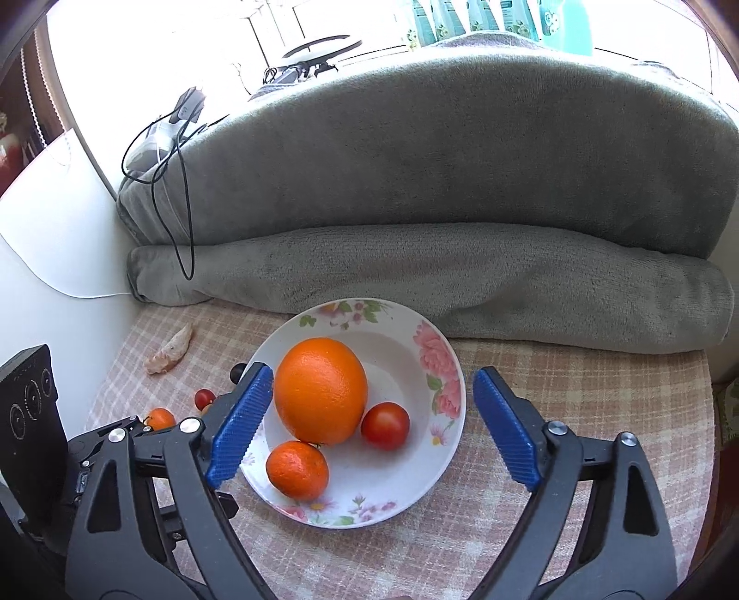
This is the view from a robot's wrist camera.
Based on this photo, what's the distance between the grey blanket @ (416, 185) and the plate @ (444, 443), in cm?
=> approx. 17.5 centimetres
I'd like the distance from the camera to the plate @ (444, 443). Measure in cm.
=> approx. 14.9 centimetres
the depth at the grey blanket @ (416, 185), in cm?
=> approx. 19.6 centimetres
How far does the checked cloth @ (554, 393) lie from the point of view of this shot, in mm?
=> approx. 169 millimetres
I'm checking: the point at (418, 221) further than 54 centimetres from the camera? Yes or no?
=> no
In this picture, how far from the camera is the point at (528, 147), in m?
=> approx. 0.142 metres
